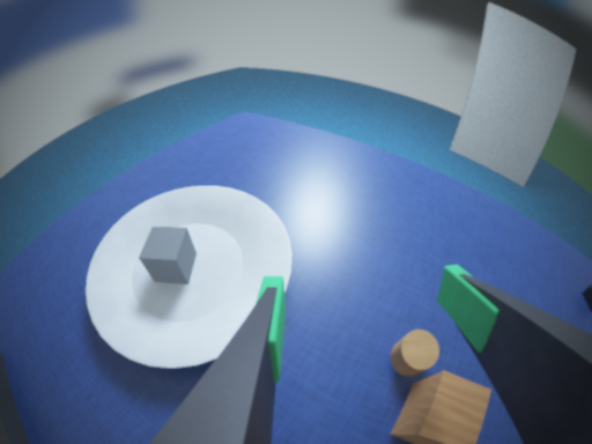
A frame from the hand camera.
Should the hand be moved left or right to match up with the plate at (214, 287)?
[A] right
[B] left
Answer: B
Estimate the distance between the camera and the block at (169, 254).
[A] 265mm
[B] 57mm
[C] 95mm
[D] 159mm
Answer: D
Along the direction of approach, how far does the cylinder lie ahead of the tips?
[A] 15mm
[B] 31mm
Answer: A
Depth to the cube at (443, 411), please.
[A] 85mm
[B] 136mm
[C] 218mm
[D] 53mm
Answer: A
